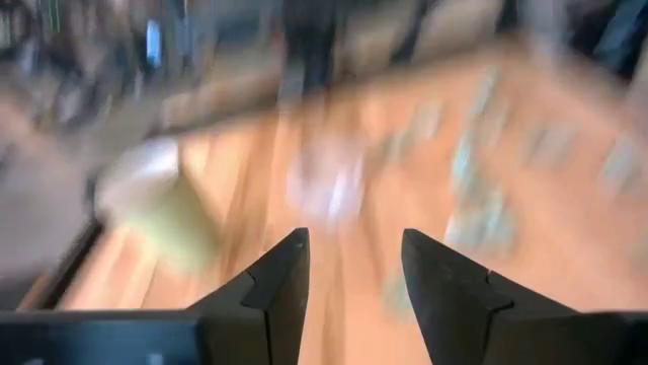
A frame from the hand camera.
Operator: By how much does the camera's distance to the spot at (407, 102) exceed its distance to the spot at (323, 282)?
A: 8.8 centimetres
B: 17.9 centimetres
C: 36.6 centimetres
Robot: B
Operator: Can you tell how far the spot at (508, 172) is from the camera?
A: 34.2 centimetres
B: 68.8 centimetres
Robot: A
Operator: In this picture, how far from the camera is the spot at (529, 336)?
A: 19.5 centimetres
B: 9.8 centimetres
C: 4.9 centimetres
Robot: C
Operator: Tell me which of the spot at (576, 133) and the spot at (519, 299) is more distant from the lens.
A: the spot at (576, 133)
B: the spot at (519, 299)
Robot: A
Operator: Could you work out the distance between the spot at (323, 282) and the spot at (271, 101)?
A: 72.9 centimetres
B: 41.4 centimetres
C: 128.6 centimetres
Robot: B
